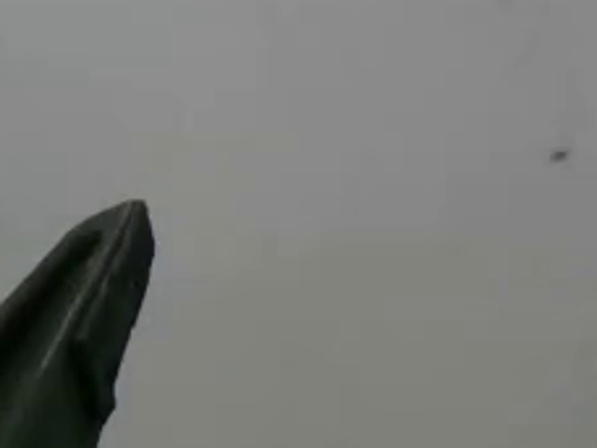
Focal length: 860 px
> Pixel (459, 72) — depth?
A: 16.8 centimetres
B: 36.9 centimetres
B
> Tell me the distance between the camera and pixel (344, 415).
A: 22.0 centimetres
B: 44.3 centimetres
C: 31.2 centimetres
B
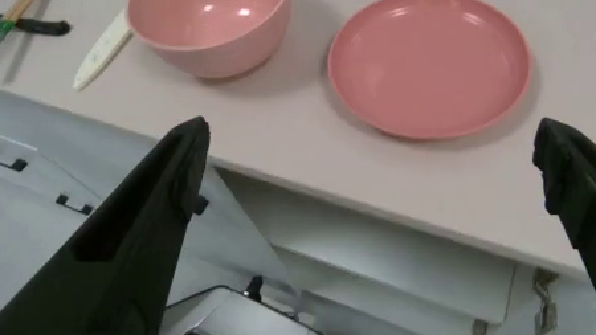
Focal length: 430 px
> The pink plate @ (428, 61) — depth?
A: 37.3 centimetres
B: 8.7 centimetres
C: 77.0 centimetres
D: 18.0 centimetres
A
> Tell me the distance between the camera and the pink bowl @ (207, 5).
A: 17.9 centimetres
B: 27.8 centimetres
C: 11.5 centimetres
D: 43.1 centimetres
D
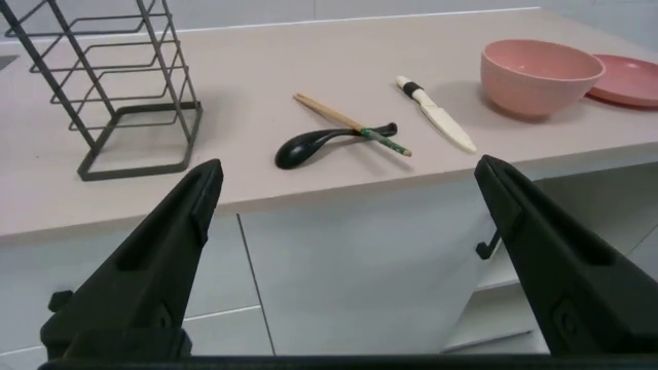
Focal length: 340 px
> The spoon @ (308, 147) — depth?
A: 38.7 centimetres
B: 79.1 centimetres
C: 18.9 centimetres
A
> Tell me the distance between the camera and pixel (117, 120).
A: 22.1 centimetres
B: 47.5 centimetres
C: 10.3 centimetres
B
